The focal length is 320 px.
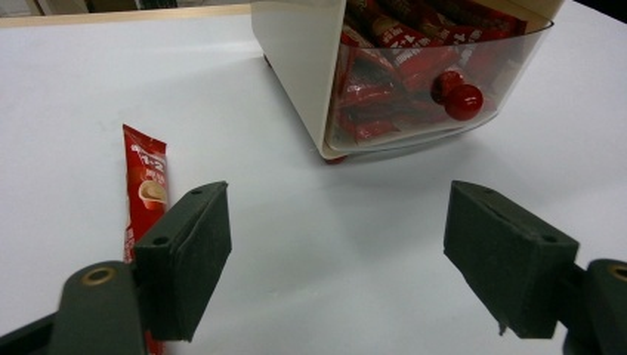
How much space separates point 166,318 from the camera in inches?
2.67

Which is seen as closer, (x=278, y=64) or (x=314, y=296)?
(x=314, y=296)

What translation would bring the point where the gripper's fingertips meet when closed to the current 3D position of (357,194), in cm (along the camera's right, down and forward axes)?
(1.5, 0.2, 7.1)

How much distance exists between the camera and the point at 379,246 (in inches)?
6.38

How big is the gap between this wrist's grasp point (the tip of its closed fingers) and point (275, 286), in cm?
5.8

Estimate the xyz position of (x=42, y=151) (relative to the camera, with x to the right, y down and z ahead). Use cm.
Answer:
(-16.1, -1.6, 18.8)

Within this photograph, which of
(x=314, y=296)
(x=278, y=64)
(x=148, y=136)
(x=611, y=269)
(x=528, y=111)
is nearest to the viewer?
(x=611, y=269)

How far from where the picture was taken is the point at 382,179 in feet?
0.63

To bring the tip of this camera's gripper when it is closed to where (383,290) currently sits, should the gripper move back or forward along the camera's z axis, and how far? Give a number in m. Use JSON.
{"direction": "forward", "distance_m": 0.033}

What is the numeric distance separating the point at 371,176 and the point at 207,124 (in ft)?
0.37

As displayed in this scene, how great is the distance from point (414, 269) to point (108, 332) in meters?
0.13

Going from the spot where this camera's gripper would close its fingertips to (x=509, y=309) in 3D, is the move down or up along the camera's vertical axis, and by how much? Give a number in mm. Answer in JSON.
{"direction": "down", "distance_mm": 23}

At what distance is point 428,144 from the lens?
21.9cm

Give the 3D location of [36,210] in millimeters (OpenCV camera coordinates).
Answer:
(-140, 17, 161)

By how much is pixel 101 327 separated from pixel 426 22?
0.19 meters

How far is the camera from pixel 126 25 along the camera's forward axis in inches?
11.99

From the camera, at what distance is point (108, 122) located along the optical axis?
21.0 centimetres

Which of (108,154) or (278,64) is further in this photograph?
(278,64)

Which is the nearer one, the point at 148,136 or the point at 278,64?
the point at 148,136

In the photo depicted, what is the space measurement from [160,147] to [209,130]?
0.107ft

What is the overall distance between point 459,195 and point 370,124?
8.3 centimetres

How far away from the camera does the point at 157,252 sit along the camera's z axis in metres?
0.06

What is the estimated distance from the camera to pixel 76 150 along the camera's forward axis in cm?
19.1

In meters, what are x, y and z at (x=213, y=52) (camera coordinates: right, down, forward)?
(-0.088, -0.110, 0.281)

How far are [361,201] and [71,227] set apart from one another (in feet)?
0.48

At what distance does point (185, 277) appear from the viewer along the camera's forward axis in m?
0.07

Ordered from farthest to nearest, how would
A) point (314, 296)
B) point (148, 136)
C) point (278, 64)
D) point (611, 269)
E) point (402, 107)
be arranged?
point (278, 64) > point (148, 136) > point (402, 107) > point (314, 296) > point (611, 269)
